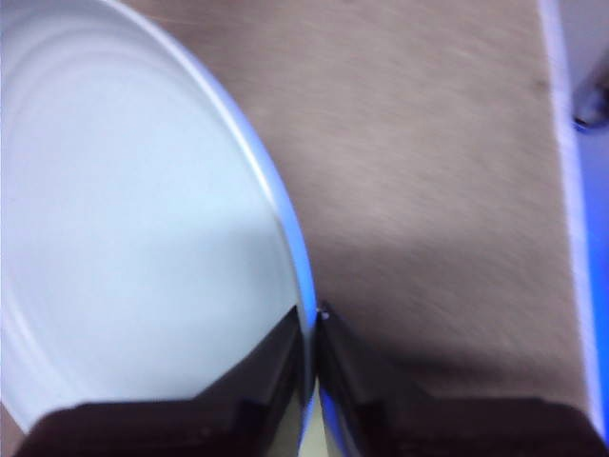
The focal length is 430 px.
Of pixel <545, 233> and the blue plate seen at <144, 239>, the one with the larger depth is pixel <545, 233>.
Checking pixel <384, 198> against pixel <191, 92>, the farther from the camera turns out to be pixel <384, 198>.
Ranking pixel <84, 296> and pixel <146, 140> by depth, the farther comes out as pixel <84, 296>.
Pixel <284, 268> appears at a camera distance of 13.8cm.
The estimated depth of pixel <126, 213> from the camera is 16.3cm.
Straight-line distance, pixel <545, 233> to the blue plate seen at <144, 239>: 19.2cm.
